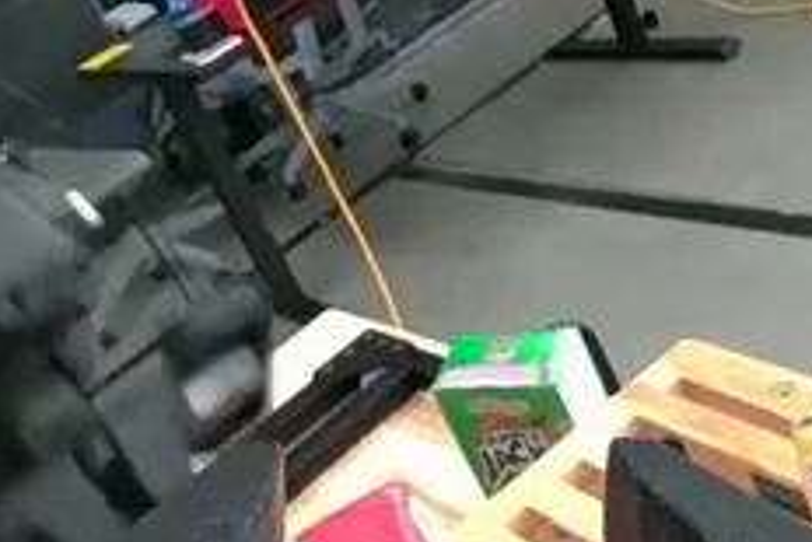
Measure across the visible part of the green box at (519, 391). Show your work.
True size: about 8.0 cm
Edge pixels: (453, 427), (589, 355)
Apparent size = sqrt((589 - 453)^2 + (427 - 355)^2) = 154 px
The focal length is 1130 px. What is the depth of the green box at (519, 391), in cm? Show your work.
Depth = focal length * true size / apparent size = 1130 * 8.0 / 154 = 58.7 cm
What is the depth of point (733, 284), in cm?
227.4
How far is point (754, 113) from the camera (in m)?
2.854
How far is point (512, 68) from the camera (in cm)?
387.0
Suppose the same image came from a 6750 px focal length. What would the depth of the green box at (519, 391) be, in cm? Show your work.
Depth = focal length * true size / apparent size = 6750 * 8.0 / 154 = 350.6 cm
